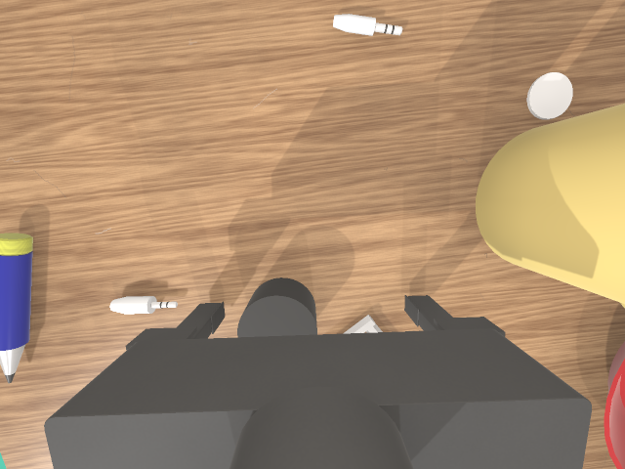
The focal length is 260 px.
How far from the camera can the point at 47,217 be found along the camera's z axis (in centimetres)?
14.6

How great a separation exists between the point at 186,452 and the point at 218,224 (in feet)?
0.34

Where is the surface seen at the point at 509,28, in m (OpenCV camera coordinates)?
(0.101, -0.105, 0.134)

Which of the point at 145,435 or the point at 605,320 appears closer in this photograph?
the point at 145,435

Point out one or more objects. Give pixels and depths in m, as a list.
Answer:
- coin [550, 96]: 0.138 m
- cylinder [279, 311]: 0.129 m
- plug [139, 305]: 0.146 m
- marker [15, 299]: 0.142 m

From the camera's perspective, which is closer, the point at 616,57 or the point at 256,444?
the point at 256,444

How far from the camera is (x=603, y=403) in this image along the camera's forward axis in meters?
0.17

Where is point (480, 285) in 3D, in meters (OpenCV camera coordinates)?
(0.101, 0.031, 0.157)

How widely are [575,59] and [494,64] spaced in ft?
0.14

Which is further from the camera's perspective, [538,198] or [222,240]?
[222,240]

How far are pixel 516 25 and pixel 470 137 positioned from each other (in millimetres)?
57

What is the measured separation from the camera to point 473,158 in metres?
0.14

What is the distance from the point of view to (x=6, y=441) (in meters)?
0.17

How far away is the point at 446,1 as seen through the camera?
0.432 feet

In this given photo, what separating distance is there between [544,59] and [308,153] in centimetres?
13.3

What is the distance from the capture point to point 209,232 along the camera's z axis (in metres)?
0.15

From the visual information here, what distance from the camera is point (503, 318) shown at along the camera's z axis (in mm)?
161

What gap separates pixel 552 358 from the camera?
0.545 feet
